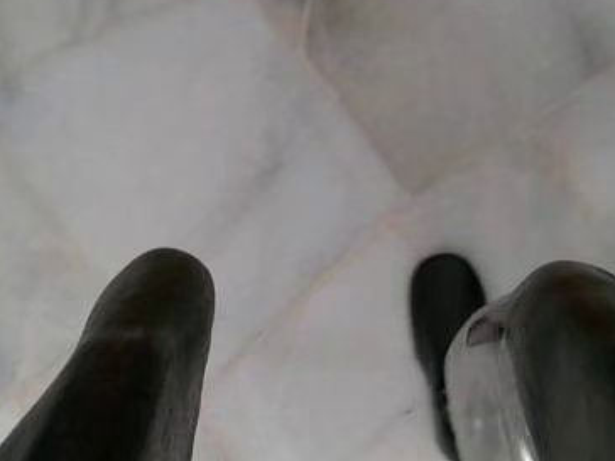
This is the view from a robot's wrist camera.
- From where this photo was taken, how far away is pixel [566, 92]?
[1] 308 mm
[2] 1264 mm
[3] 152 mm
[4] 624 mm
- 4
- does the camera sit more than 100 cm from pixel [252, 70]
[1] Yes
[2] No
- 2
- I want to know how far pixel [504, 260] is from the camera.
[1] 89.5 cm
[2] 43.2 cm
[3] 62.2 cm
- 3
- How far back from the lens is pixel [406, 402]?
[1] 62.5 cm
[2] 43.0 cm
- 1
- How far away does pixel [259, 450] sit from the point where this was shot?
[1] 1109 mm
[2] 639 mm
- 2
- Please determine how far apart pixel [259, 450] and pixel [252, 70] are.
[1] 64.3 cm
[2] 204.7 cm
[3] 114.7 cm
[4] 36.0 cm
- 4
